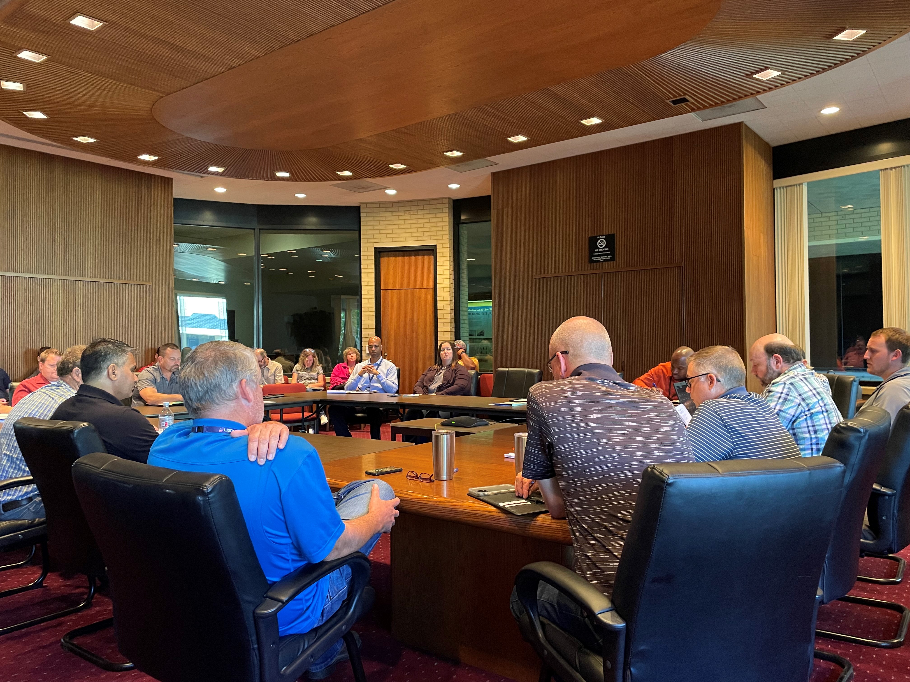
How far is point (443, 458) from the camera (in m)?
2.428
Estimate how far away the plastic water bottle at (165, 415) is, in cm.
430.1
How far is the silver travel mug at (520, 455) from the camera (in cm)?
250.8
